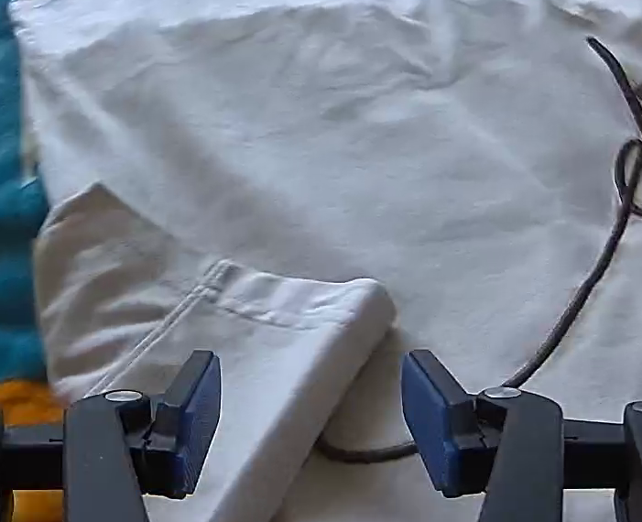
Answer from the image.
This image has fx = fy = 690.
The distance from the camera to pixel 630,353 is 20.9 cm.
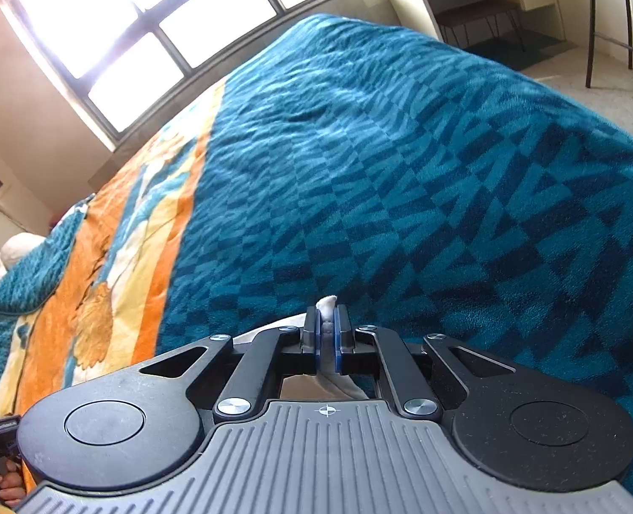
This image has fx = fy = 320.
The distance from the camera to pixel 359,230 is 21.4 cm.
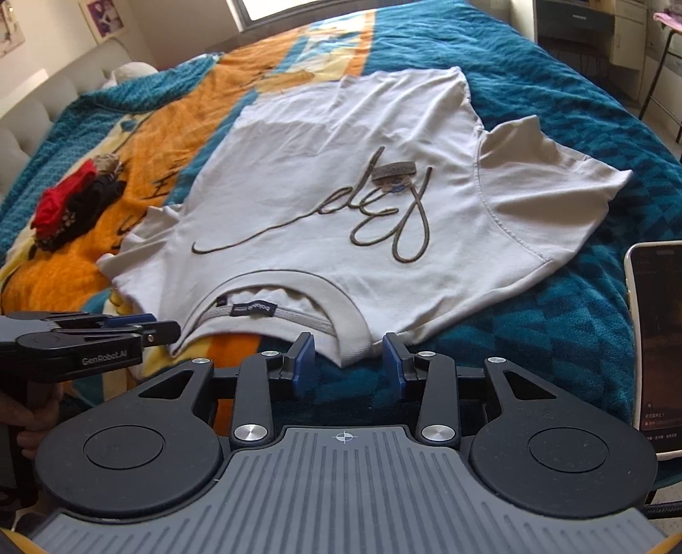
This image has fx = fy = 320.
The distance from the camera to pixel 180,80 is 114.6 cm.
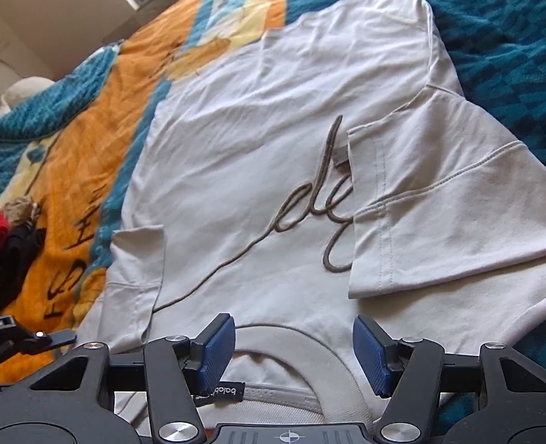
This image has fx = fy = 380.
The distance from the camera to pixel 257,371 is 19.5 cm.
